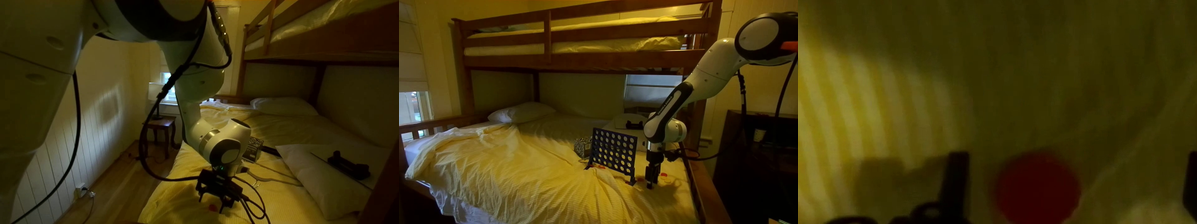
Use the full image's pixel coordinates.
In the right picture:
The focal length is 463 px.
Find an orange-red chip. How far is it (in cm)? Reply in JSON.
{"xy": [1037, 190], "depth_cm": 17.3}
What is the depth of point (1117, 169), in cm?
18.1
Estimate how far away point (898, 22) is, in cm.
14.9
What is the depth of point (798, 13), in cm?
14.3
